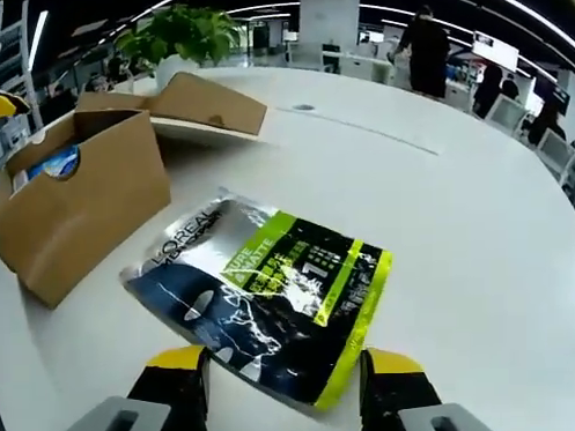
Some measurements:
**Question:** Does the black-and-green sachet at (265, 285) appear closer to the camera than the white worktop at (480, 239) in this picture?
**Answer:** Yes

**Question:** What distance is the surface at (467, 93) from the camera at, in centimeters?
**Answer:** Approx. 200.0 cm

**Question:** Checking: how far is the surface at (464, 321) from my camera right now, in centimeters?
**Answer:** Approx. 12.2 cm

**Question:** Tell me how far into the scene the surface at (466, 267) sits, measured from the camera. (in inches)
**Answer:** Approx. 6.2 in

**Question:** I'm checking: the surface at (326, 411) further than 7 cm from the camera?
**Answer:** Yes

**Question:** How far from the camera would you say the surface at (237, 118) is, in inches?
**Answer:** Approx. 9.6 in

